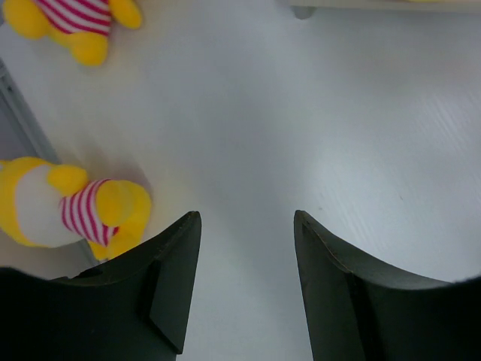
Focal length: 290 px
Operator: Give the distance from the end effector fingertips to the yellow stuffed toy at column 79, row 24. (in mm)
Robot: 299
